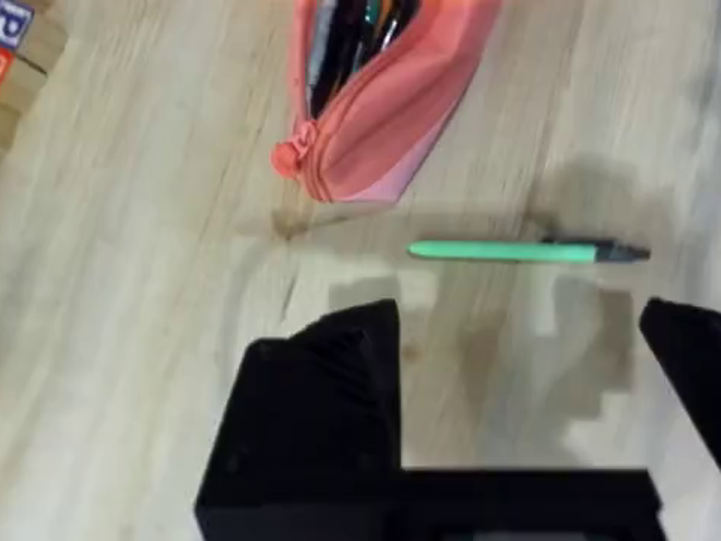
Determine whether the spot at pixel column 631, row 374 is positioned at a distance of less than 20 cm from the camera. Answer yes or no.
no
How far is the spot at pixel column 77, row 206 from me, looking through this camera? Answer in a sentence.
The camera is 37.3 cm from the spot at pixel column 77, row 206.
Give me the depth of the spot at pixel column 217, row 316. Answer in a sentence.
That's 35.6 cm.
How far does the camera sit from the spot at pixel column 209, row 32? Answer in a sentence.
The spot at pixel column 209, row 32 sits about 37.2 cm away.
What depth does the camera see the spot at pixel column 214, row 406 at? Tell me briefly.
Looks like 35.2 cm.
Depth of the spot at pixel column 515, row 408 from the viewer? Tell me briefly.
Roughly 33.2 cm.
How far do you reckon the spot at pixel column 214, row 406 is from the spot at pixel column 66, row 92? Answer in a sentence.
It's about 23.1 cm.
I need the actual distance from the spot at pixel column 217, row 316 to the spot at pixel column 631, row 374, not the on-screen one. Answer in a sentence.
The distance is about 26.2 cm.
